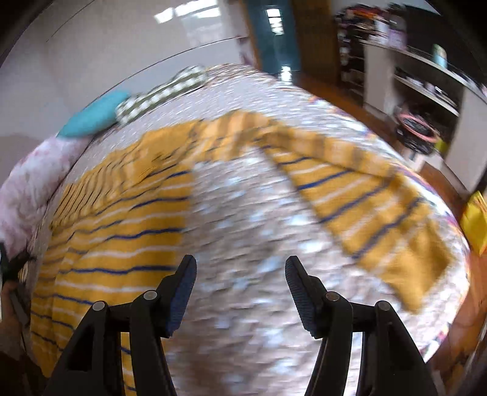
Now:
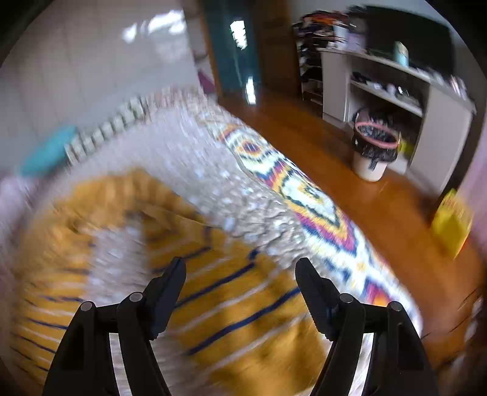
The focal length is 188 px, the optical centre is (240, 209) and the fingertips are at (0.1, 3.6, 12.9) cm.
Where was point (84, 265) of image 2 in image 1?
[186, 194]
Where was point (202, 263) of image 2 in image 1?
[346, 181]
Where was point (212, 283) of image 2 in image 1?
[359, 195]
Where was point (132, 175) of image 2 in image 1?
[242, 114]
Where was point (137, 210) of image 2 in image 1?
[254, 143]
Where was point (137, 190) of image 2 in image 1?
[251, 126]
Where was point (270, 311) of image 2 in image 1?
[405, 217]
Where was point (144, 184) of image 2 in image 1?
[259, 120]
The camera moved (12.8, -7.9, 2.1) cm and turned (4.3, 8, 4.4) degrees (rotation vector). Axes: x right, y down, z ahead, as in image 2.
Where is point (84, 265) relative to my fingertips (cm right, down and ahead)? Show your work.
Match in image 1: (186, 194)
Lens distortion: too large to triangulate
Estimated depth ≈ 19.1 cm
Right of the camera ≈ -22.6 cm
Down from the camera ≈ 8.0 cm
Offset = (right, down, depth) − fingertips = (-22.6, 8.0, 19.1) − (0.1, 3.6, 12.9) = (-22.7, 4.4, 6.2) cm
Between the fingers? no
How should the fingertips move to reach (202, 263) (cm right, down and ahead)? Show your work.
Match in image 1: (346, 181)
Lens distortion: too large to triangulate
Estimated depth ≈ 18.2 cm
Right of the camera ≈ -3.8 cm
Down from the camera ≈ 5.4 cm
Offset = (right, down, depth) − fingertips = (-3.8, 5.4, 18.2) − (0.1, 3.6, 12.9) = (-3.9, 1.8, 5.3) cm
Between the fingers? no
